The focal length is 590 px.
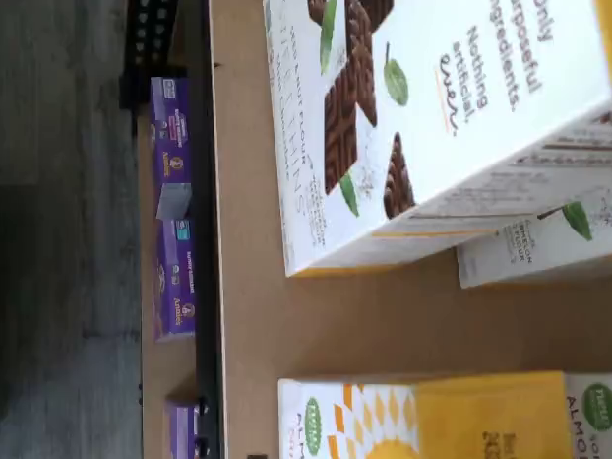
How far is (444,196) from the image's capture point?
149mm

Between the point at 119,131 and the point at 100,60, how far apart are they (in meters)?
0.130

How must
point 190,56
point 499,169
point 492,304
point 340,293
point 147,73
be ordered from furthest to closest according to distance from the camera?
point 147,73 > point 190,56 > point 492,304 > point 340,293 > point 499,169

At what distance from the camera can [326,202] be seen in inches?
8.67

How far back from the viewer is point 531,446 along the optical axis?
143 millimetres

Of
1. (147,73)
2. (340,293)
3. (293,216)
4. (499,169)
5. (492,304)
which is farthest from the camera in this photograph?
(147,73)

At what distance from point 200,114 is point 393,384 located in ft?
0.698

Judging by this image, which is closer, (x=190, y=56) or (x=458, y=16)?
(x=458, y=16)

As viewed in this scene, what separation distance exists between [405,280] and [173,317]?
18.09 inches

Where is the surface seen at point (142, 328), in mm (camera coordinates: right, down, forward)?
(-244, 147, 891)

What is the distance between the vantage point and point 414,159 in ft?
0.510

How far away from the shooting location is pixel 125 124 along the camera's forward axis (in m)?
1.019

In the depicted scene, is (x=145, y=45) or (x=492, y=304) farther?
(x=145, y=45)

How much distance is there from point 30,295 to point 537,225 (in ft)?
2.772

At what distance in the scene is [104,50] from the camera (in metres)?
1.039

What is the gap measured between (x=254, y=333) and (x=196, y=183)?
9.9cm

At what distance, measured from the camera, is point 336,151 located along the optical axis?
0.207 metres

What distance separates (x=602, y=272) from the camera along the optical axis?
27.2cm

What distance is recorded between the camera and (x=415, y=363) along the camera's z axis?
0.285 meters

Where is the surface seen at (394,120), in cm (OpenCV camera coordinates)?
(2.5, -3.0, 16.5)

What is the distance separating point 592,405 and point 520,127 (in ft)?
0.617

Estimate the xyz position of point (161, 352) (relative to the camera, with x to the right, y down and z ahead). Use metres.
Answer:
(-0.213, 0.181, 0.882)
